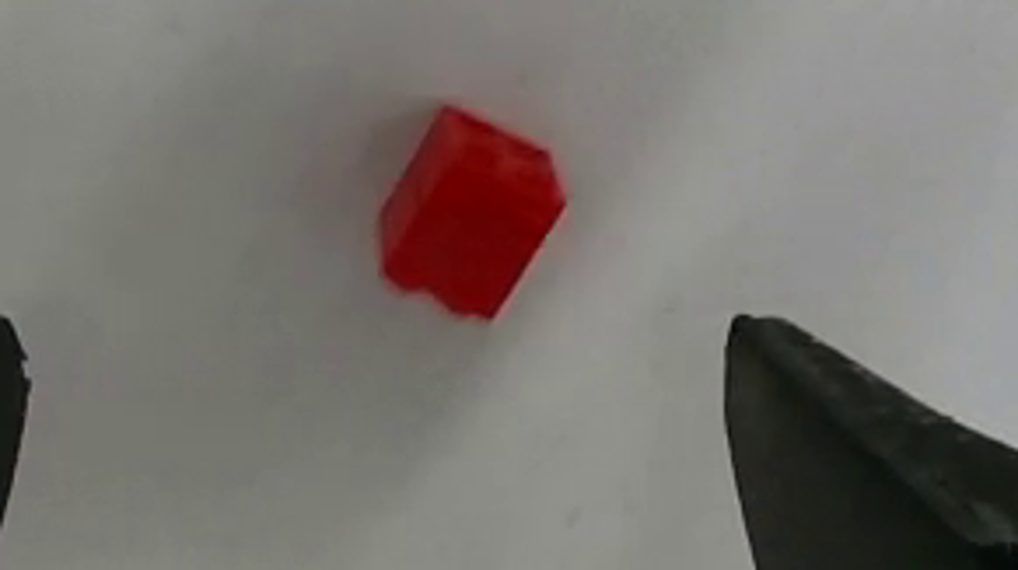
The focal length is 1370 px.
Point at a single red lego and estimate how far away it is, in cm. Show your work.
Location: (470, 211)
Endpoints: (424, 297), (514, 135)
Apparent size = √((514 - 424)² + (297 - 135)²) = 185 px
Real size ≈ 2.4 cm
Depth = focal length × real size / apparent size = 1370 × 2.4 / 185 = 17.8 cm
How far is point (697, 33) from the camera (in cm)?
17.5
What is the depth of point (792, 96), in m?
0.18
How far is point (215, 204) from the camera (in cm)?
18.2
